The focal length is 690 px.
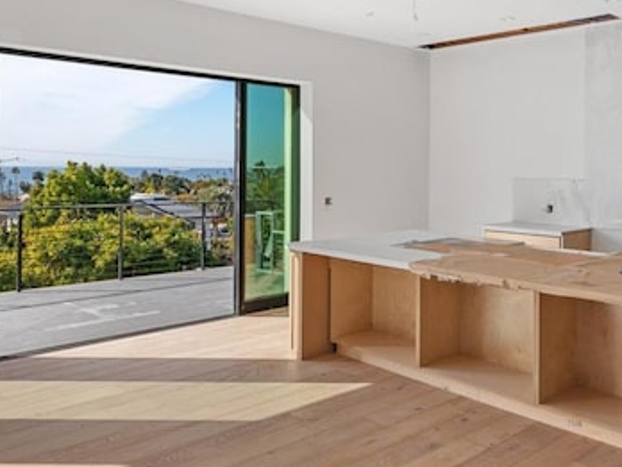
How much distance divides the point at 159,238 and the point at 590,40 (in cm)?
503

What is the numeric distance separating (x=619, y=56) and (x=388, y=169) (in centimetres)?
227

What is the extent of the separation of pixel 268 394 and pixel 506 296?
145 cm

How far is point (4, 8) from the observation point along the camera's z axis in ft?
14.5

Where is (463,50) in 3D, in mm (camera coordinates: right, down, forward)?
(1499, -1776, 6794)

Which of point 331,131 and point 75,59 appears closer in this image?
point 75,59

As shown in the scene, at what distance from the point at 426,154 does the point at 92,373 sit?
4184 mm

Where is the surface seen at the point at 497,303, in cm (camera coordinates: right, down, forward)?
(106, 40, 386)

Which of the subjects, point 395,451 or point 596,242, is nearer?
point 395,451

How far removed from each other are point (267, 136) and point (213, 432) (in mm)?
3420

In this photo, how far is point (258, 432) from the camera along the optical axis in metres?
3.28

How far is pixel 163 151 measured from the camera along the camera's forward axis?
7.93 m

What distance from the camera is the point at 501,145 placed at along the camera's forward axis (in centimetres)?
655

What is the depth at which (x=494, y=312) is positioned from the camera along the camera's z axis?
390cm

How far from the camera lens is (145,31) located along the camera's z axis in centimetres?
506

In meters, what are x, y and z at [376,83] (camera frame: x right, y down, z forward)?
(0.63, -1.43, 6.67)

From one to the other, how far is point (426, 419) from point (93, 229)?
5440 millimetres

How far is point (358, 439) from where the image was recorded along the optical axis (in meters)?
3.15

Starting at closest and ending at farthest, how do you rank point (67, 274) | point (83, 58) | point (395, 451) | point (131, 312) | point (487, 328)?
point (395, 451) < point (487, 328) < point (83, 58) < point (131, 312) < point (67, 274)

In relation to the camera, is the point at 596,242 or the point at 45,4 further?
the point at 596,242

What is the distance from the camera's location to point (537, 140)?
6234 millimetres

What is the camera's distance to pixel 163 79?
6.34 metres

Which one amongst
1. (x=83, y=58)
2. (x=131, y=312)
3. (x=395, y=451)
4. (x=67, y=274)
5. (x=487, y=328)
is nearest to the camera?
(x=395, y=451)
